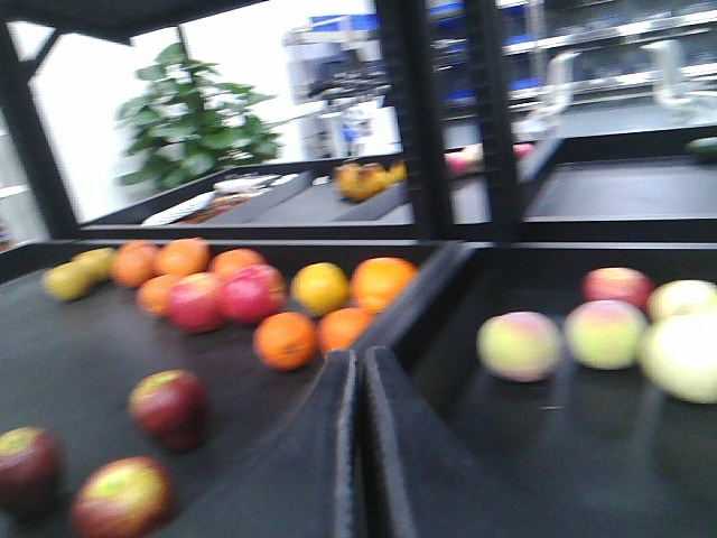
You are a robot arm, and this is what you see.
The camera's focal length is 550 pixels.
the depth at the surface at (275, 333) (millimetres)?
roughly 714 mm
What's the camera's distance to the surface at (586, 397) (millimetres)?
roughly 583 mm
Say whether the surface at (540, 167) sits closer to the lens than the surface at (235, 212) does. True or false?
true
